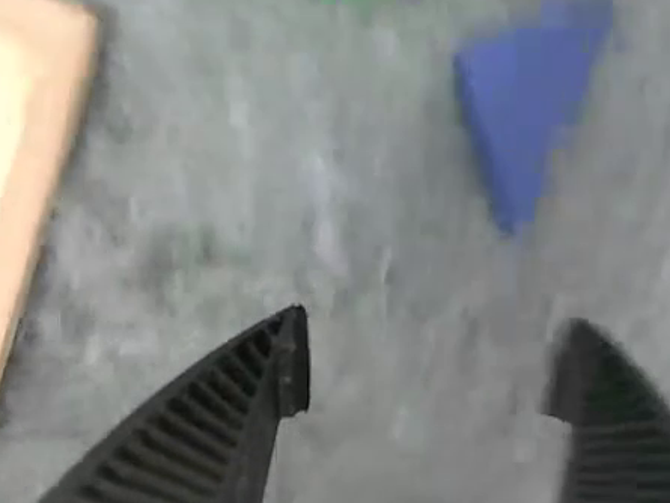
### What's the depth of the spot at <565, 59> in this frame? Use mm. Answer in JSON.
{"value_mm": 177}

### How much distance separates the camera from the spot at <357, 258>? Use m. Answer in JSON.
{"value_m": 0.184}

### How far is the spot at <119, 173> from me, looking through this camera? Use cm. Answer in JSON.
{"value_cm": 17.2}

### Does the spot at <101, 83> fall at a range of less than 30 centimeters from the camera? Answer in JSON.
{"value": true}

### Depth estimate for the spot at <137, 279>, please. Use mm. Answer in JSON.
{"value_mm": 176}

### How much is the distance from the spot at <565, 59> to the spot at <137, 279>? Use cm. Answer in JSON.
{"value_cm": 12.6}

